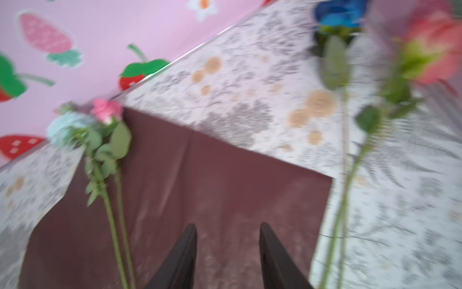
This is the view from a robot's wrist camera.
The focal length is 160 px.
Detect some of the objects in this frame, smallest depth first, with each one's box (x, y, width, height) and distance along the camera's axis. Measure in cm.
1. blue artificial flower: [315, 0, 53, 27]; 23.2 cm
2. brown cloth: [19, 109, 313, 180]; 31.3 cm
3. blue artificial flower: [47, 112, 52, 36]; 34.0 cm
4. pink artificial flower: [91, 99, 32, 26]; 34.6 cm

